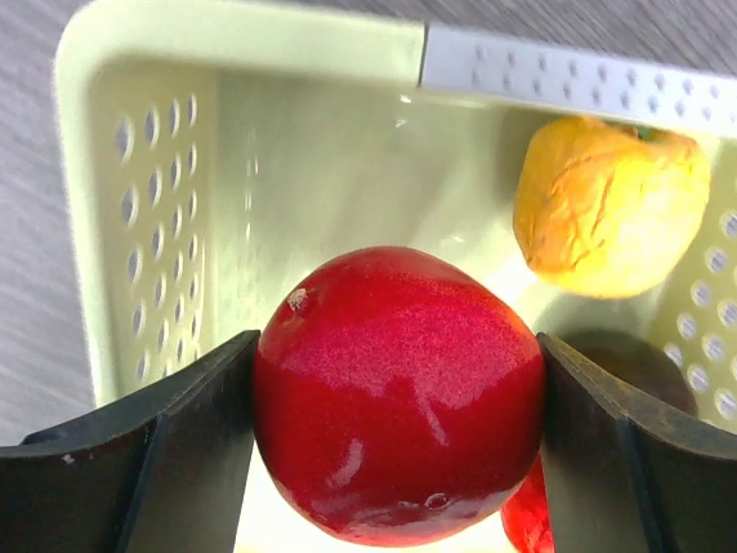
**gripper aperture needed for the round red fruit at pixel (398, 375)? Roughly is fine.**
About 3 inches.

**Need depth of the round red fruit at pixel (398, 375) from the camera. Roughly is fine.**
About 4 inches.

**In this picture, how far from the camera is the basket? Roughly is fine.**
About 7 inches.

